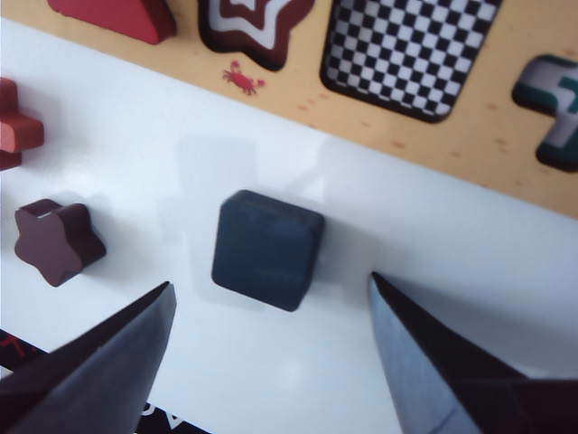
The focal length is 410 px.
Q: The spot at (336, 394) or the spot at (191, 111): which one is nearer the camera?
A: The spot at (191, 111)
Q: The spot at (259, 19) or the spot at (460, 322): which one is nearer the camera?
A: The spot at (259, 19)
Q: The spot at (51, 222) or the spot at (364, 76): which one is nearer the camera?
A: The spot at (364, 76)
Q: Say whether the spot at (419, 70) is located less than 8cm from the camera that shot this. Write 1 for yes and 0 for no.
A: 0
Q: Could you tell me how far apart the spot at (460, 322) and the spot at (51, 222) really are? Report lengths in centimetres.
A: 15cm
